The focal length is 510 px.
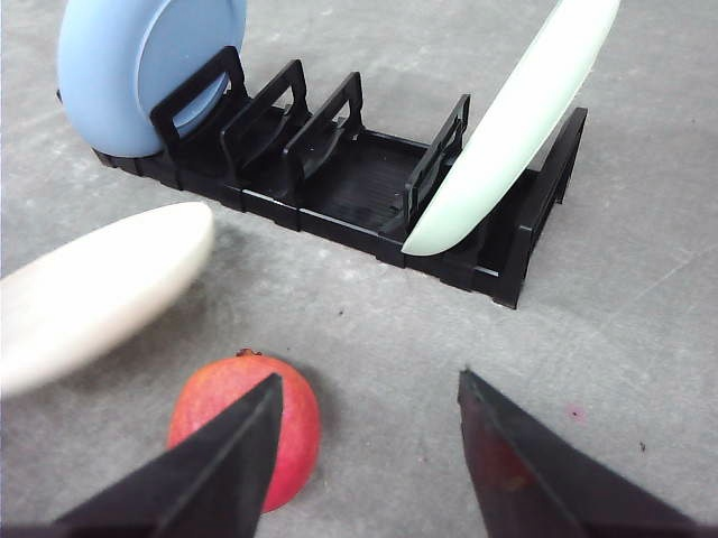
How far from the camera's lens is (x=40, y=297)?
0.32m

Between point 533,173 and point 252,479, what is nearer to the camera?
point 252,479

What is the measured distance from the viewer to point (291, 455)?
0.806ft

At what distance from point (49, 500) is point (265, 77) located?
428mm

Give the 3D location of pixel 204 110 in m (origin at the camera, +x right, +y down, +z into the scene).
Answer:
(-0.146, -0.140, 0.453)

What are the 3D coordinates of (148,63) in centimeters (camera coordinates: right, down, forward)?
(-15.4, -14.3, 35.7)

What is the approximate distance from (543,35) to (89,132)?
31.9 centimetres

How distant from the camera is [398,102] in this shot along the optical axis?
19.38 inches

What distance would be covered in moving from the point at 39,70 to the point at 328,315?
52.0 centimetres

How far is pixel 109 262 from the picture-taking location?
13.40 inches

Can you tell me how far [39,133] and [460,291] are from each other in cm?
46.4

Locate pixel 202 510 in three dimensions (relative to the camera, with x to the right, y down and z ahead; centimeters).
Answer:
(-2.5, 3.7, 7.7)

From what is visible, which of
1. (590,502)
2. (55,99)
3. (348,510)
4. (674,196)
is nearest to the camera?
(590,502)

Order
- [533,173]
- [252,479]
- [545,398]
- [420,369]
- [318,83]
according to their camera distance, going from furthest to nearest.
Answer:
[318,83] → [533,173] → [420,369] → [545,398] → [252,479]

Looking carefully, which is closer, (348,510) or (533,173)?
(348,510)

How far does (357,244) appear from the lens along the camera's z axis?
380mm

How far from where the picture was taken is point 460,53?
1.749 feet

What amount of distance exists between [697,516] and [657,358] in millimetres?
89

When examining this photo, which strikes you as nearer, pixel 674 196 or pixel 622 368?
pixel 622 368

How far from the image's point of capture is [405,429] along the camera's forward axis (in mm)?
298

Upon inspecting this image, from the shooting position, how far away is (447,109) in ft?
1.57

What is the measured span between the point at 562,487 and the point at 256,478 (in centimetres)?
5.8

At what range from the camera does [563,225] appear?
0.38m
